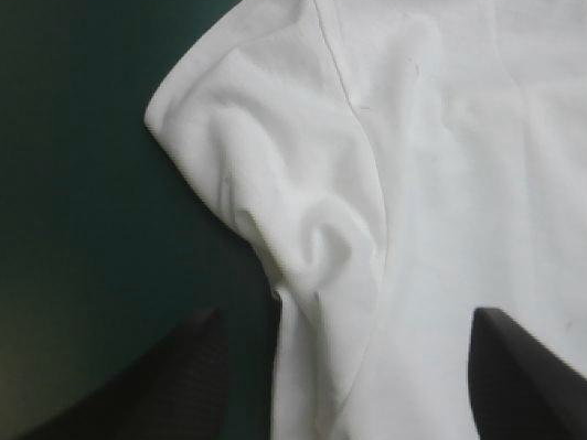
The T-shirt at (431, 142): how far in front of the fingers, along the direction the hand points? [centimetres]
Looks like 14.7 cm.
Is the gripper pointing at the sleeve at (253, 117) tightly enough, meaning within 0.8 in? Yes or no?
no
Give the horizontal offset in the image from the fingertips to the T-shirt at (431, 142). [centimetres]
3.9 cm to the right.
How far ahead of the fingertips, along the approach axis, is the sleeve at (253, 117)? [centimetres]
12.7 cm from the fingertips.
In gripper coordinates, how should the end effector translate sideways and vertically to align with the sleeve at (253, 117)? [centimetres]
It's 4.0 cm to the left and 2.4 cm up.
